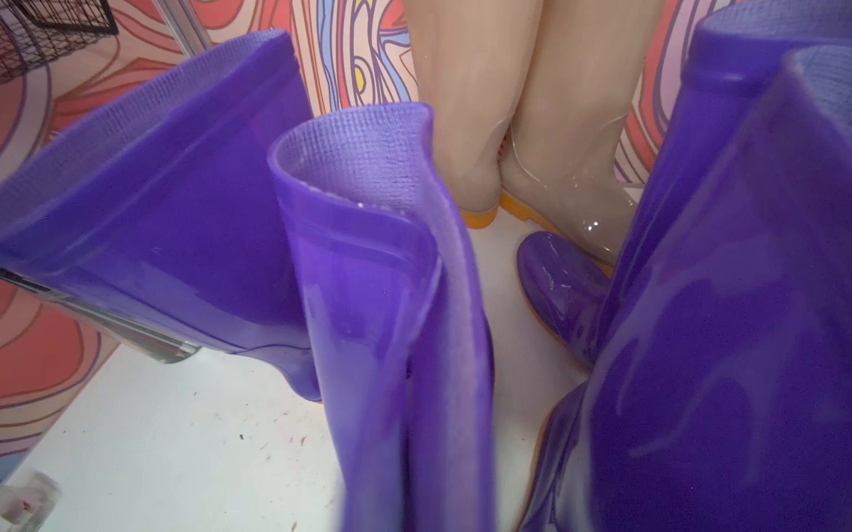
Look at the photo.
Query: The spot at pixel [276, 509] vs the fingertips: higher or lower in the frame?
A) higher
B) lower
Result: B) lower
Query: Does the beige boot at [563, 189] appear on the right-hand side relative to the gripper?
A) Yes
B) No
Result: A) Yes
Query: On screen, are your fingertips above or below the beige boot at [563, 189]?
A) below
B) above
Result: A) below
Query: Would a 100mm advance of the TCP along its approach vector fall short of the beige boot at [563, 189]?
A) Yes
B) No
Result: A) Yes
